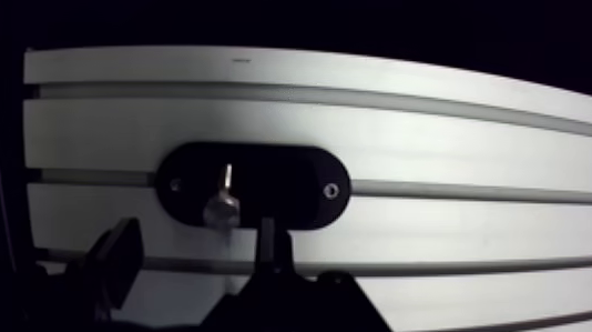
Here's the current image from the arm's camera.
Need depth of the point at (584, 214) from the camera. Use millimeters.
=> 262 millimeters
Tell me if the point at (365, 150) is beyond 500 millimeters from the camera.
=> no
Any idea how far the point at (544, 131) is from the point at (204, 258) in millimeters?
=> 232 millimeters
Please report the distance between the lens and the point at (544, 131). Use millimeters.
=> 248 millimeters
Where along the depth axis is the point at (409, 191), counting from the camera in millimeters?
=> 250 millimeters
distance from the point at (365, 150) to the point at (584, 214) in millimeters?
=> 183 millimeters
